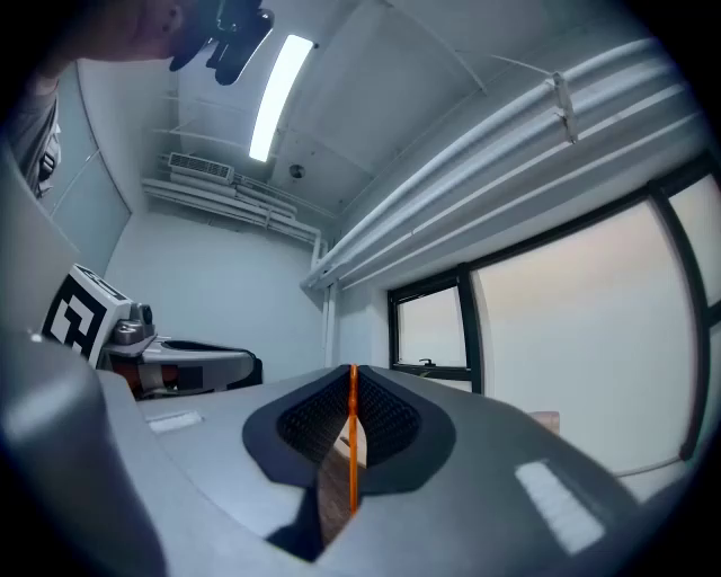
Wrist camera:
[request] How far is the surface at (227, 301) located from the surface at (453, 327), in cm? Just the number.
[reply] 256.1
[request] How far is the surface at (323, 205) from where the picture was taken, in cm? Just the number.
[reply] 259.8
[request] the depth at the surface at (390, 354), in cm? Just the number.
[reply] 176.6
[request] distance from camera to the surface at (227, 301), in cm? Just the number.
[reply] 184.7
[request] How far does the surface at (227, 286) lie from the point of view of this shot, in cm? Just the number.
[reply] 188.7
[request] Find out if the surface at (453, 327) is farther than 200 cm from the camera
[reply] No.
